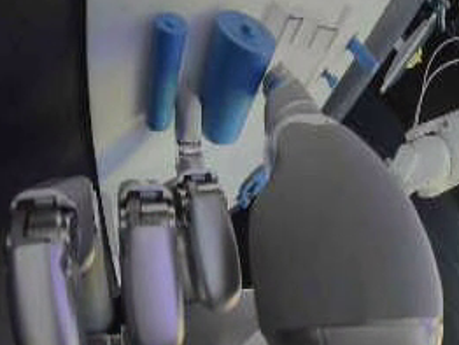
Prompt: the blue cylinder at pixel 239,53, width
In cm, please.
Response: I'd put it at 3.1 centimeters.

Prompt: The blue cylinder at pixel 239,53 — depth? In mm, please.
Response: Roughly 106 millimeters.

